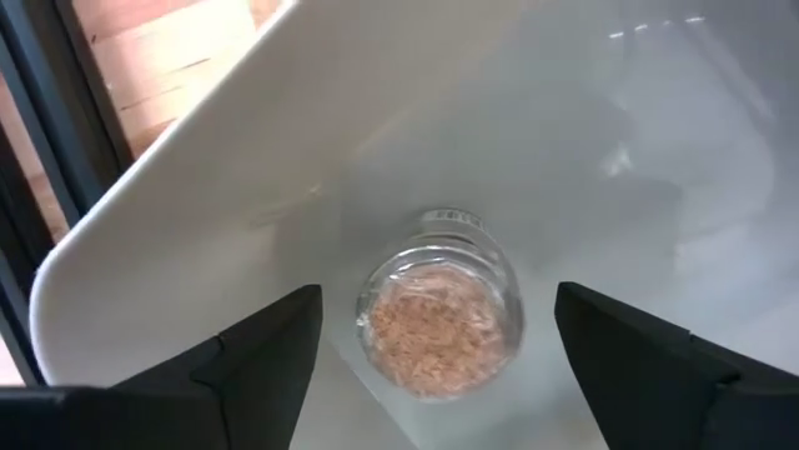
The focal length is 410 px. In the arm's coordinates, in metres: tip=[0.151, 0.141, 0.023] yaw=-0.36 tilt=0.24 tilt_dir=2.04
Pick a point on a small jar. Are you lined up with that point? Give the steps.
Small jar: pixel (440, 324)
Where the gripper would land: (440, 299)
Error right in the image ≈ 0.002 m
Error up in the image ≈ 0.002 m
Image right, in the arm's axes = (cos(yaw), sin(yaw)) = (cos(-0.36), sin(-0.36)) = (0.936, -0.352)
Image up, in the arm's axes = (-sin(yaw), cos(yaw)) = (0.352, 0.936)
Move = error right × image right + error up × image up = 0.002 × (0.936, -0.352) + 0.002 × (0.352, 0.936) = (0.003, 0.001) m
Goal = tip + move = (0.151, 0.141) + (0.003, 0.001) = (0.154, 0.142) m
Distance to move = √(0.003² + 0.001²) = 0.003 m
Lined up (within 0.02 m)? 0.003 < 0.02, so yes
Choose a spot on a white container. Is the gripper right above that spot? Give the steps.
White container: pixel (578, 118)
Where the gripper would land: (440, 299)
Error right in the image ≈ 0.040 m
Error up in the image ≈ 0.050 m
Image right, in the arm's axes = (cos(yaw), sin(yaw)) = (cos(-0.36), sin(-0.36)) = (0.936, -0.352)
Image up, in the arm's axes = (-sin(yaw), cos(yaw)) = (0.352, 0.936)
Move = error right × image right + error up × image up = 0.040 × (0.936, -0.352) + 0.050 × (0.352, 0.936) = (0.055, 0.033) m
Goal = tip + move = (0.151, 0.141) + (0.055, 0.033) = (0.206, 0.174) m
Distance to move = √(0.055² + 0.033²) = 0.064 m
Lined up (within 0.02 m)? 0.064 ≥ 0.02, so no
